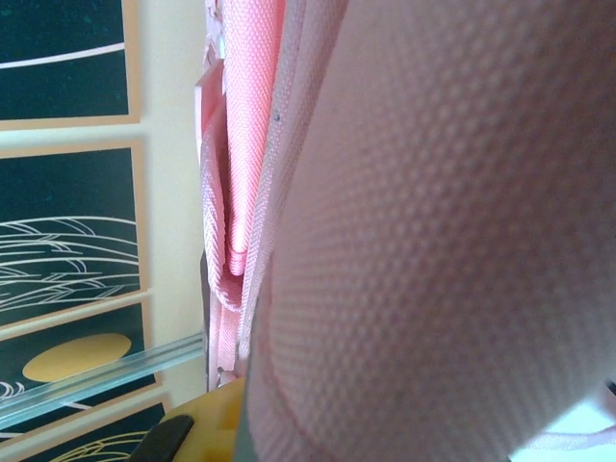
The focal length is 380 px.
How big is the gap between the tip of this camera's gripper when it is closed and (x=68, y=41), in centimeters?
36.0

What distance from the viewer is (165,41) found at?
1.144 ft

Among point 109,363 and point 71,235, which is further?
point 109,363

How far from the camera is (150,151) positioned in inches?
17.19

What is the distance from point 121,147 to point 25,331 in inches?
14.90

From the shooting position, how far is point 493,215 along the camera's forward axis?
47 millimetres

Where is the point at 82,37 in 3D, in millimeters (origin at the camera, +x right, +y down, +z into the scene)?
(-190, -167, 318)

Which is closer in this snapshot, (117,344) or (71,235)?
(71,235)

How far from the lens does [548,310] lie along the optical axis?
0.161 feet

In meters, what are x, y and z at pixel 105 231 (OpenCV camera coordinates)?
(-0.268, -0.005, 0.502)

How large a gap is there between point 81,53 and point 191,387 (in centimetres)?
71.8

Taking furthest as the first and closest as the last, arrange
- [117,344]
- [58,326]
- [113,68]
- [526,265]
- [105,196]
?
[117,344] > [58,326] > [105,196] > [113,68] > [526,265]

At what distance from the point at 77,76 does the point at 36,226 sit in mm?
204

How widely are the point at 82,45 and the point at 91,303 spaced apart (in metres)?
0.427

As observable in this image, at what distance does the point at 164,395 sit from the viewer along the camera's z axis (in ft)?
2.689

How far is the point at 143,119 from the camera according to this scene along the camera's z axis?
1.317 ft

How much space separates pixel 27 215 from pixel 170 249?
203 millimetres

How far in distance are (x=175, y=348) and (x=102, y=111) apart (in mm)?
627

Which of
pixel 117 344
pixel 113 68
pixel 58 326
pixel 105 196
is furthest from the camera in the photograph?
pixel 117 344

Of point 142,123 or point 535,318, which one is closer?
point 535,318

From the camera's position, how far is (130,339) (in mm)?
759

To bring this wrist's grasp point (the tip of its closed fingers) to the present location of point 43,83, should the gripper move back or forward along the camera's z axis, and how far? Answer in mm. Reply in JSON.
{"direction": "forward", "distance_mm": 238}

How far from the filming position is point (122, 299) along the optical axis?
64.1 cm

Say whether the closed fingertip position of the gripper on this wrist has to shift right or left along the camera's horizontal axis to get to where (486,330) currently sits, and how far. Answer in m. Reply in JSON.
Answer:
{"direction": "right", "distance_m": 0.022}

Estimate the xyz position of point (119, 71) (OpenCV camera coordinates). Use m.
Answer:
(-0.176, -0.153, 0.353)

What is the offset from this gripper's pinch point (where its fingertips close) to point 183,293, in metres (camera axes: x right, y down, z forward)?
(-0.236, 0.075, 0.621)

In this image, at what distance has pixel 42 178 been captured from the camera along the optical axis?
402 mm
